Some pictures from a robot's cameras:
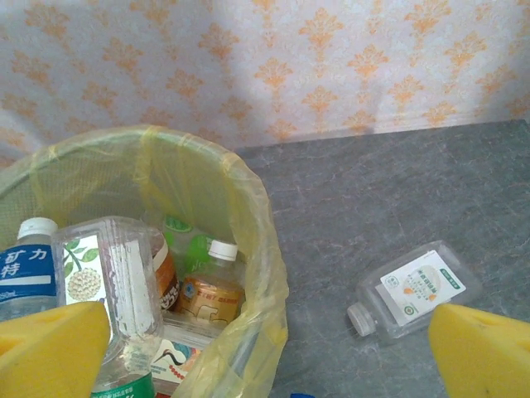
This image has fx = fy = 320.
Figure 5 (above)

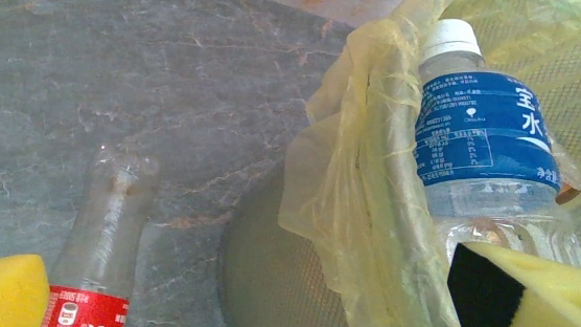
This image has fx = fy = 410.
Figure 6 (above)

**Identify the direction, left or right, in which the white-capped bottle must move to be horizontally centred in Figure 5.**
right

